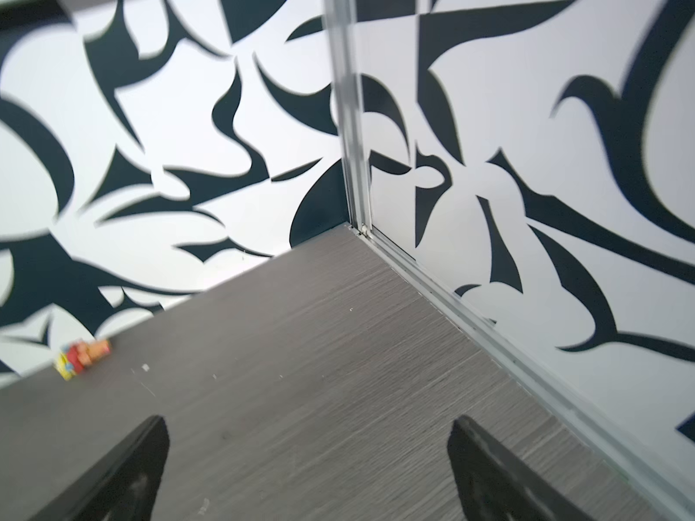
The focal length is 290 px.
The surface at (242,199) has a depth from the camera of 48.4 centimeters.
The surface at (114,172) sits 37.8 centimeters from the camera.
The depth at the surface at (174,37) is 35.0 centimeters.
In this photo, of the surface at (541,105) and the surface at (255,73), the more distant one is the surface at (255,73).
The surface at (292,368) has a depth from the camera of 36.4 centimeters.
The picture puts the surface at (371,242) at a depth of 55.6 centimeters.
